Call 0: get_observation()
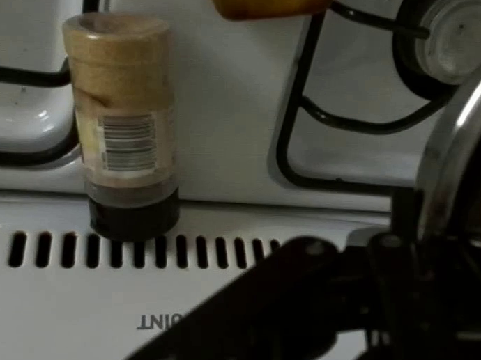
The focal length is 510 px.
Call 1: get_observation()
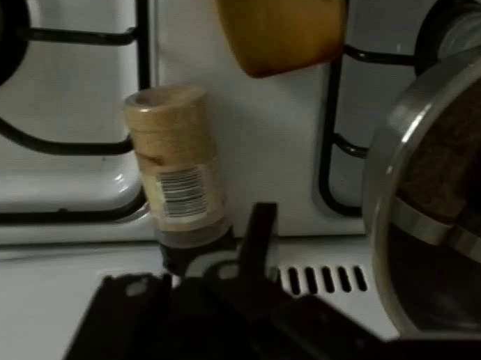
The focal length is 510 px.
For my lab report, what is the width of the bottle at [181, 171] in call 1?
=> 0.041 metres or so.
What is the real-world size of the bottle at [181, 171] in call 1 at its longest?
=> About 0.091 metres.
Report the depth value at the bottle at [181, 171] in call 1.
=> The camera is 0.266 metres from the bottle at [181, 171] in call 1.
